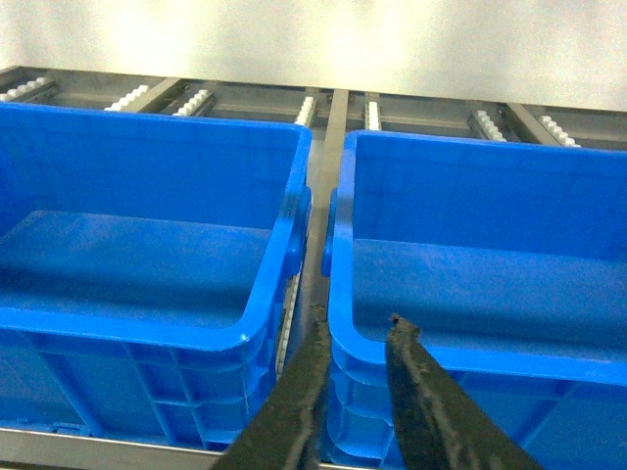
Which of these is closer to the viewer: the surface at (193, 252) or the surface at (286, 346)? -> When the surface at (193, 252) and the surface at (286, 346) are compared by distance to the camera, the closer is the surface at (286, 346).
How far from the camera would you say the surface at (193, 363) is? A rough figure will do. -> The depth of the surface at (193, 363) is 9 in.
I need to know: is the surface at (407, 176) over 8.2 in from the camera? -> yes
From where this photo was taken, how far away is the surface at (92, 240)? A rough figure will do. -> The depth of the surface at (92, 240) is 21 in.
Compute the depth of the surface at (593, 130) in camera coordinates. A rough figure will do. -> In camera coordinates, the surface at (593, 130) has a depth of 41 in.
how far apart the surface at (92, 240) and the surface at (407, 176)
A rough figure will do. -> The real-world distance between the surface at (92, 240) and the surface at (407, 176) is approximately 17 in.
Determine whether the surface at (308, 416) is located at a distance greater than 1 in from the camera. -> yes
